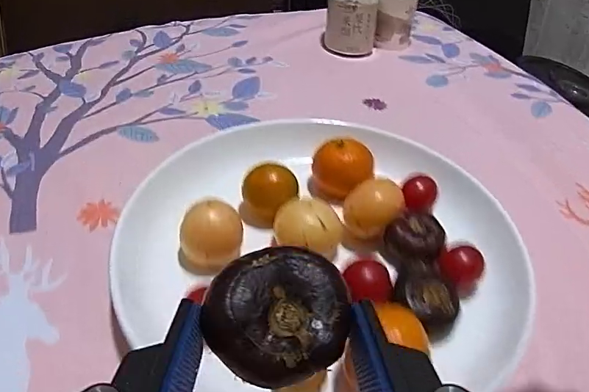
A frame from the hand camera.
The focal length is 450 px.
1. Tell me which of the can near x=352, y=4 and the dark brown fruit near x=274, y=318 is more distant from the lens.
can
2. What's the actual width across the dark brown fruit near x=274, y=318 (inches)? Digits only.
1.6
3. depth check: the paper cup vs the white plate, which is farther
paper cup
